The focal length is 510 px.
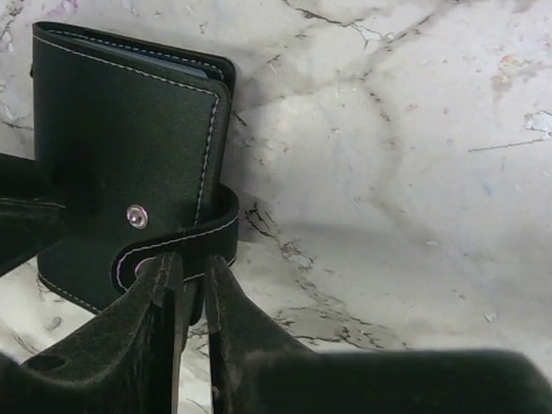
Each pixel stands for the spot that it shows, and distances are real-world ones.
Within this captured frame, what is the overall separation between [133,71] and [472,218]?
107mm

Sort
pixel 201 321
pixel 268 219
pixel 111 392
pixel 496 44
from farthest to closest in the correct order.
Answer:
pixel 201 321 → pixel 268 219 → pixel 496 44 → pixel 111 392

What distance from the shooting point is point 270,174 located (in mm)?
167

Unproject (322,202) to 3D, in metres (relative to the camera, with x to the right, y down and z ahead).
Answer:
(0.014, -0.002, 0.164)

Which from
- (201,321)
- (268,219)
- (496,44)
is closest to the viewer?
(496,44)

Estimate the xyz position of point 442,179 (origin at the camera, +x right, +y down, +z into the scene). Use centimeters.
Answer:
(4.6, -0.8, 15.0)

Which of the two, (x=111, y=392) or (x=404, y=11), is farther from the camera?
(x=404, y=11)

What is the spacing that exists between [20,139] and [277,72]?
0.377ft

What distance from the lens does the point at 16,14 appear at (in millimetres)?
175

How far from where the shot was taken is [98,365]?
0.069 m

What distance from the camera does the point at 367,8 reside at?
0.455 feet

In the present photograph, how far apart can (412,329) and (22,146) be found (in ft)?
0.540

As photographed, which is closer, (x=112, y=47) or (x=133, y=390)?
(x=133, y=390)

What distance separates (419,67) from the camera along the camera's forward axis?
0.461ft

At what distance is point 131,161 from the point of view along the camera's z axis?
0.159 metres

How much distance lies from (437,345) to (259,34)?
113mm

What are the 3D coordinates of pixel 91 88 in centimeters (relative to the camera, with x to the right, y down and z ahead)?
(-5.8, -3.8, 15.3)

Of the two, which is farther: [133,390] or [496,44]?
[496,44]

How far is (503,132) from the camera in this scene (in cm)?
14.0

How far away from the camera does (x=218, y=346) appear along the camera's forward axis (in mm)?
85

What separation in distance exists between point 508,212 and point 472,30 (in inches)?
1.98

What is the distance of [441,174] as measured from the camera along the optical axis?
0.149m

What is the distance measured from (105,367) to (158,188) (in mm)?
97
